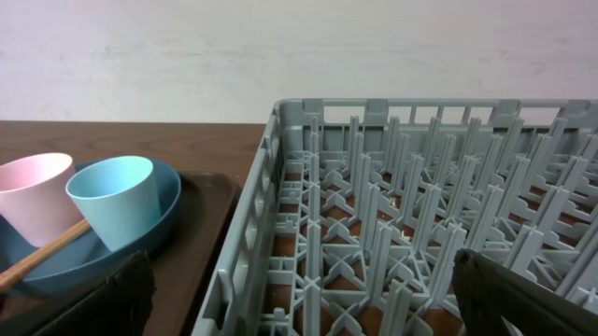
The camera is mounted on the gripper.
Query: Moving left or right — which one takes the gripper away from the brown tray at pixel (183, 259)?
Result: right
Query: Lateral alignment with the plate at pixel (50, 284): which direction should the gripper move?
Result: left
